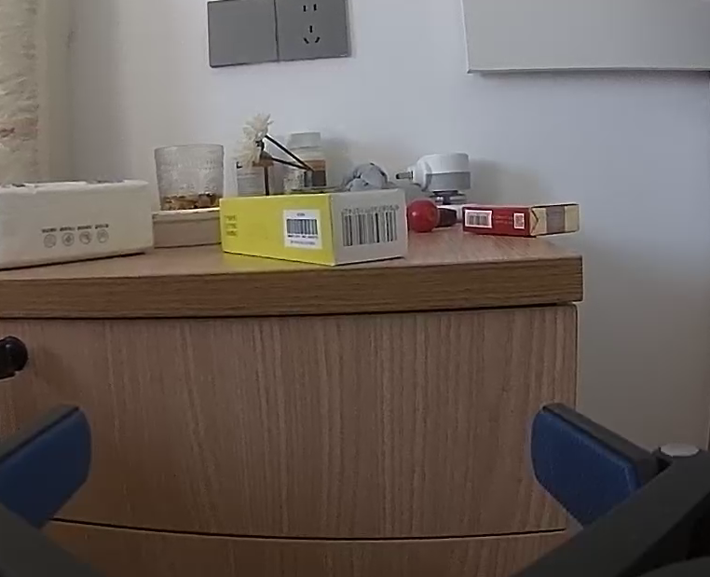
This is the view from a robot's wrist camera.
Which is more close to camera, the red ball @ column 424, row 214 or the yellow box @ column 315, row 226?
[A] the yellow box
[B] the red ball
A

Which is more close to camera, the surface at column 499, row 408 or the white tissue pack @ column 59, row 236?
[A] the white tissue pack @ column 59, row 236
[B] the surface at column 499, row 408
B

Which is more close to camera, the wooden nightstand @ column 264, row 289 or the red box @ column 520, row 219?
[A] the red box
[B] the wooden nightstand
B

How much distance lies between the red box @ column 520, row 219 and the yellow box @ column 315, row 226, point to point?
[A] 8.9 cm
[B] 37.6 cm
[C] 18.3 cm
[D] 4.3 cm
C

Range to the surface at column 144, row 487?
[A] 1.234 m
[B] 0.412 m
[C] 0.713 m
B

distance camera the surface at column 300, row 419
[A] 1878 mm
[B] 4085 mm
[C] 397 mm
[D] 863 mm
C

